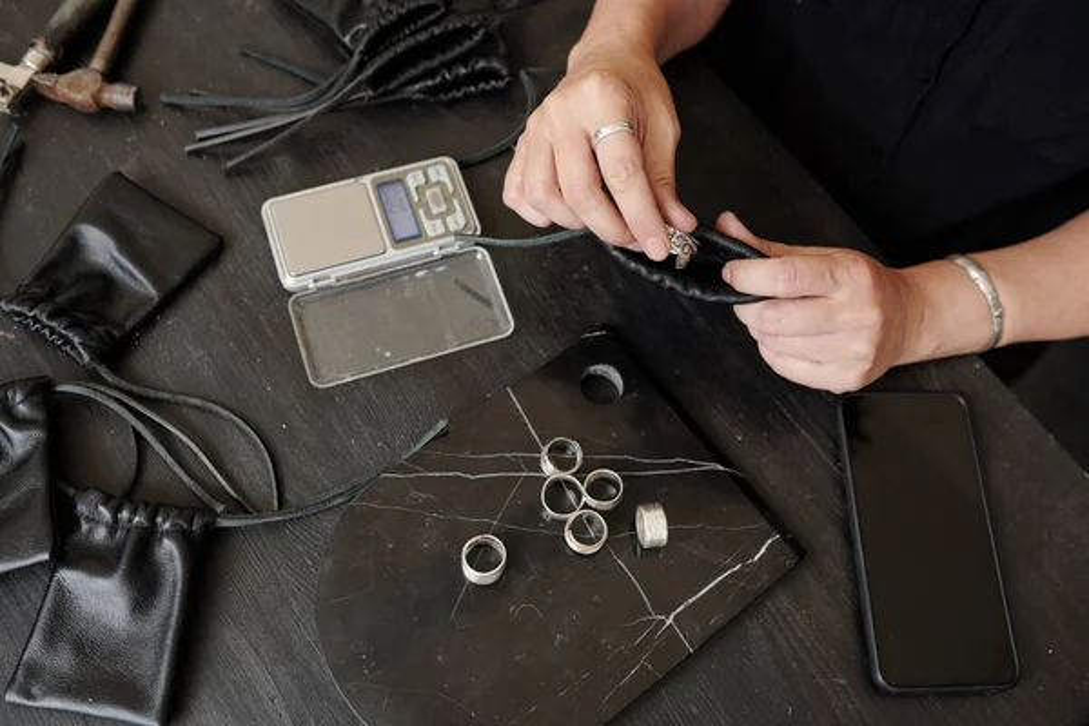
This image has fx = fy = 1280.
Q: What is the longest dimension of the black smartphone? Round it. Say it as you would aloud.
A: Fifteen centimetres.
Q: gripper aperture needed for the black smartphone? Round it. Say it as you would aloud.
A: Seven centimetres.
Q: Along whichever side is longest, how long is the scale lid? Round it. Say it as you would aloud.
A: Eleven centimetres.
